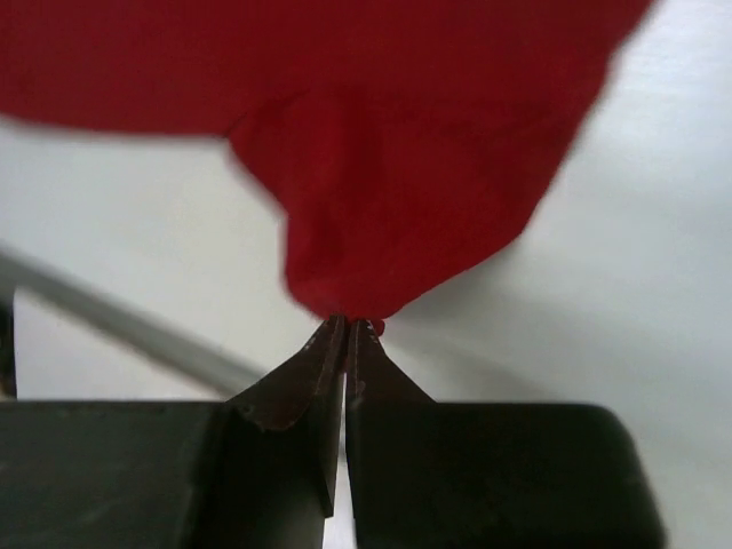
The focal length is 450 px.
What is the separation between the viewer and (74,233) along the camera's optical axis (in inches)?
13.91

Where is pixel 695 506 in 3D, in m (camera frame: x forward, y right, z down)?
(0.208, 0.154, 0.105)

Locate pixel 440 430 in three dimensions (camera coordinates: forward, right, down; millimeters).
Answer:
(33, 6, 11)

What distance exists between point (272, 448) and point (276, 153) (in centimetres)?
20.0

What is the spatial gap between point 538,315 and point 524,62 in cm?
11.4

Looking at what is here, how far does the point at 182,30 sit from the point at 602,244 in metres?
0.223

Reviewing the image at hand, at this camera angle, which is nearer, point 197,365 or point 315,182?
point 315,182

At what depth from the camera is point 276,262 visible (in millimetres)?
278

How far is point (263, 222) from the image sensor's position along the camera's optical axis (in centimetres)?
27.6

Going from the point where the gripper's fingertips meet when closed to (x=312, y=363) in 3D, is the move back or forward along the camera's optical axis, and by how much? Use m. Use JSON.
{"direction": "back", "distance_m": 0.047}

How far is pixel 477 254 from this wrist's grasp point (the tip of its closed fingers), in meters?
0.083

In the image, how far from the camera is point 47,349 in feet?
1.308

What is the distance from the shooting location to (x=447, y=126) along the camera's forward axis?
0.634ft

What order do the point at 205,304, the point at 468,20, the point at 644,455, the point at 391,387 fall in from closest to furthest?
the point at 391,387 → the point at 468,20 → the point at 644,455 → the point at 205,304

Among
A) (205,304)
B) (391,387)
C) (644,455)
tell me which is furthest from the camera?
(205,304)

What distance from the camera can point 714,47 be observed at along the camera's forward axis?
0.564 ft

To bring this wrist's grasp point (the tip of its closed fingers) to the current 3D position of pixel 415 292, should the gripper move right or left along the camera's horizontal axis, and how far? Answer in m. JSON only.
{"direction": "right", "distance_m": 0.030}

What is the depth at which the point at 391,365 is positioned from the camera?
10.2 centimetres

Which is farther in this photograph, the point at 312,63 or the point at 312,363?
the point at 312,63

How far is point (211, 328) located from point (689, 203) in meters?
0.283

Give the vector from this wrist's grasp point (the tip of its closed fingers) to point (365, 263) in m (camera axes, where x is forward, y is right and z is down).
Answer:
(0.065, 0.006, -0.025)

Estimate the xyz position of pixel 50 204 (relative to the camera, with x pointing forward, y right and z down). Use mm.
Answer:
(358, -255, -62)

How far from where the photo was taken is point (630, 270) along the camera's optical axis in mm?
199

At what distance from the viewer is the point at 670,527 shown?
214mm

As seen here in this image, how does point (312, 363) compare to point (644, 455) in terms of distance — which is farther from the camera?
point (644, 455)

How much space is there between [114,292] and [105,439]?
36.1 cm

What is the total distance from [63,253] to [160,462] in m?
0.409
